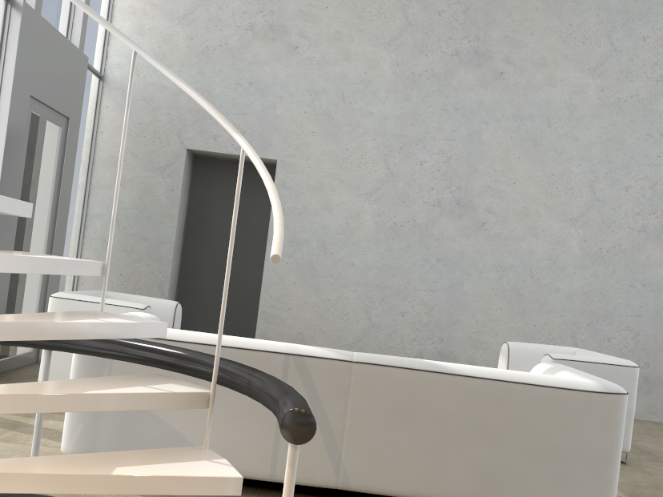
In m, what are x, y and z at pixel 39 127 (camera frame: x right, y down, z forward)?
(-2.29, -0.95, 5.59)

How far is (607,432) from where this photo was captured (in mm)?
3227

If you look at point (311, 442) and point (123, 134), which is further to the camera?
point (311, 442)

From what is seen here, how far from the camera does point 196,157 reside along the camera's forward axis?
736cm

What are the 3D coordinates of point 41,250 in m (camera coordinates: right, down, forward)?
(-2.41, 0.02, 5.90)

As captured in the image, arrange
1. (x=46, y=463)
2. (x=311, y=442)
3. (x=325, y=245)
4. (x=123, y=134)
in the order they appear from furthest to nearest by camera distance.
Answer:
1. (x=325, y=245)
2. (x=311, y=442)
3. (x=123, y=134)
4. (x=46, y=463)

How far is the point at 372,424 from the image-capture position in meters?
3.22

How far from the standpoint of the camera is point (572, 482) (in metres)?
3.22

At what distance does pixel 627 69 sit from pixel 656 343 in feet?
8.95

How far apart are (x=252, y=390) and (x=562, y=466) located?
165 centimetres

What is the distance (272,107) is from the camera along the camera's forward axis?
7.03m

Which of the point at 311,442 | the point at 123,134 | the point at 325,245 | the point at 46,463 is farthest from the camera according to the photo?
the point at 325,245

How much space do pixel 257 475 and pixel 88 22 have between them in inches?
195

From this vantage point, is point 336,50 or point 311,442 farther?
point 336,50

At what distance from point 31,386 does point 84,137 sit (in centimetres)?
501

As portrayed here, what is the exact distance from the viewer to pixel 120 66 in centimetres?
703

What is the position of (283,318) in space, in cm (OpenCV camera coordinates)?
(-48, 68, 696)

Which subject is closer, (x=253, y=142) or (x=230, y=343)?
(x=230, y=343)

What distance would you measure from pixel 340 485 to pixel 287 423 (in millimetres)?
1463

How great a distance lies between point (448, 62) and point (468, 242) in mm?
1792

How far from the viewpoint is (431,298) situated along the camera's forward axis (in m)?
6.97

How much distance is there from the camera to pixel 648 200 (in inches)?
276

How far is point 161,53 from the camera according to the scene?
7040 mm
